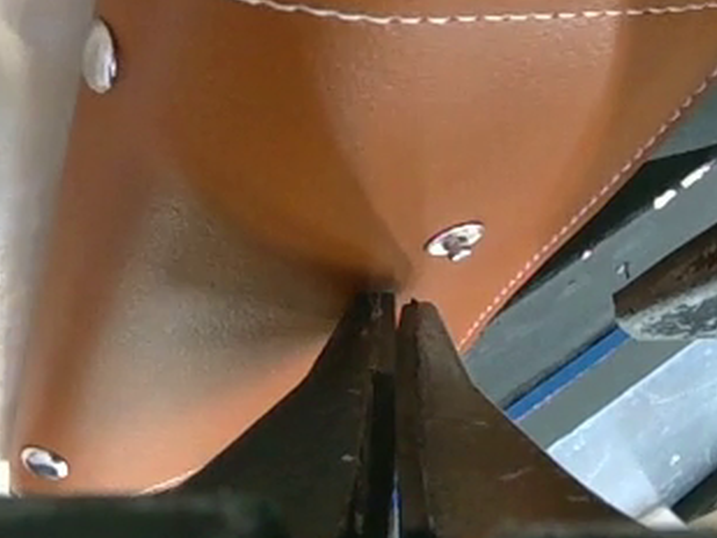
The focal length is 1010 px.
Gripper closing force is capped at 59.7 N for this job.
Order the spot at (x=386, y=453) and the spot at (x=490, y=170) by distance to the camera: which is closest?

The spot at (x=386, y=453)

please estimate depth for the spot at (x=472, y=133)

11 cm

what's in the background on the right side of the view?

There are grey and dark surfaces with a thin blue strip running diagonally.

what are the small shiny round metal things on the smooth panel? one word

Snaps

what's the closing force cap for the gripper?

The closing force is capped at 59.7 N.

Estimate the true distance between the spot at (x=386, y=453) and the spot at (x=321, y=119).

3 cm

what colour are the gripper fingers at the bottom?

Black or very dark brown

